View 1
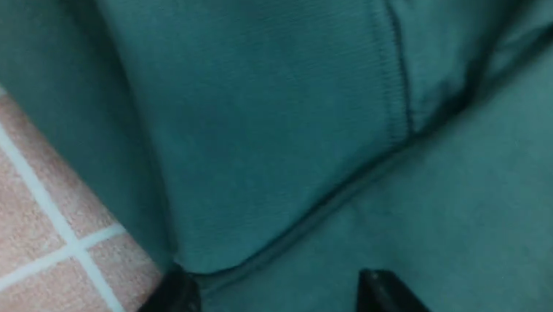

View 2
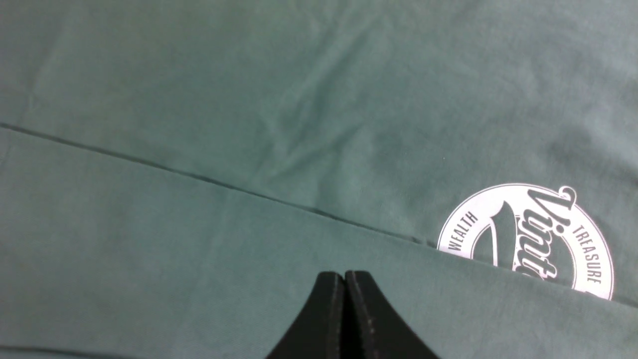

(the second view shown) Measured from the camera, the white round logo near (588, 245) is 21.6 centimeters away.
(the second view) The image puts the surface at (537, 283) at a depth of 21.4 centimeters.
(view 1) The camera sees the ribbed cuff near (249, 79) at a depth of 13.5 centimeters.
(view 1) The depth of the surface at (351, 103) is 13.8 centimeters.
